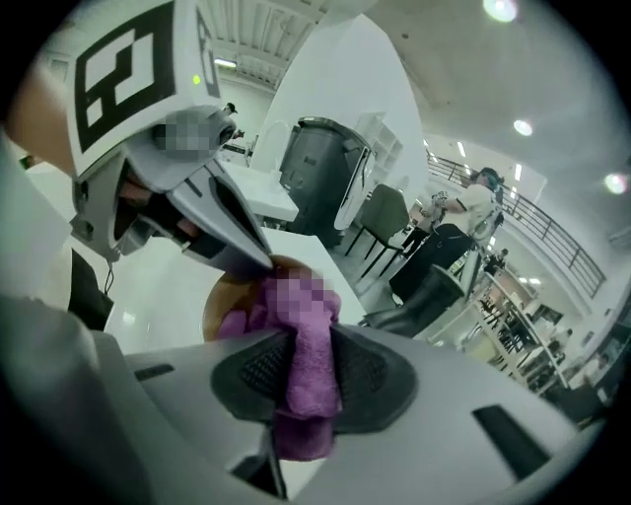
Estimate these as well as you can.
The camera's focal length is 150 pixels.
the bowl at (215, 306) range from camera ... 0.110 m.
the surface at (300, 284) → the bowl at (215, 306) length ... 0.078 m.
the surface at (397, 143) depth (from camera) ... 2.188 m.
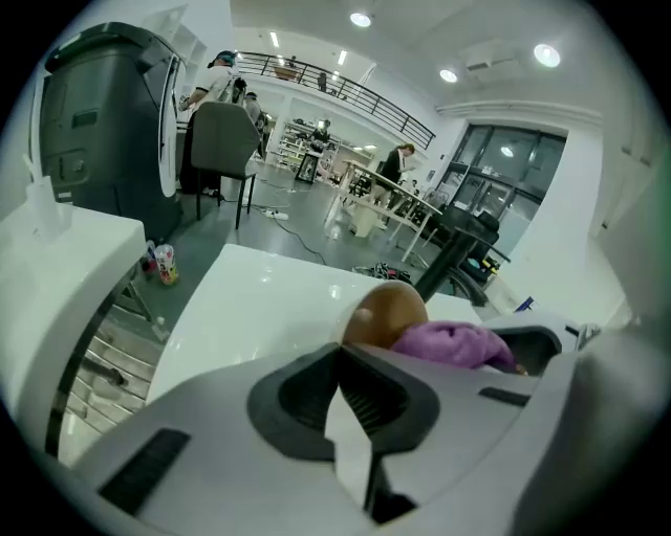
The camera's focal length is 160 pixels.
the brown bowl at (385, 314) range from camera ... 0.143 m.
the brown bowl at (385, 314) → the surface at (200, 311) length ... 0.193 m.
the surface at (464, 158) depth (from camera) ... 3.554 m.
